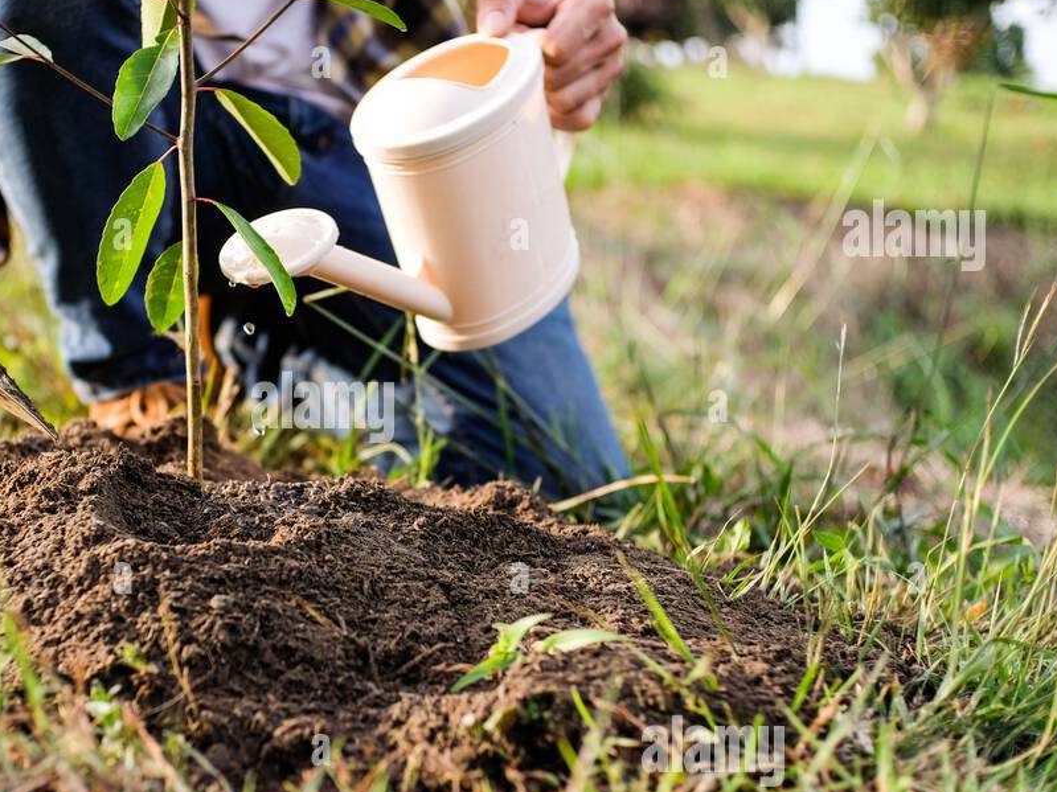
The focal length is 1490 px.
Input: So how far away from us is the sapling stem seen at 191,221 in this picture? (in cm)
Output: Depth: 86.8cm.
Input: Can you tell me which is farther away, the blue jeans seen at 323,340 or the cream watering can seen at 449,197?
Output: It would be the blue jeans.
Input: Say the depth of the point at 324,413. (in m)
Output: Somewhere near 1.264m.
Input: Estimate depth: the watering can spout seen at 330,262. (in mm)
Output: Approximately 887mm.
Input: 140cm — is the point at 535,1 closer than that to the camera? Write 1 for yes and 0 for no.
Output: 1
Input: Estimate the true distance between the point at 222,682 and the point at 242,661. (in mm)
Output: 17mm or so.
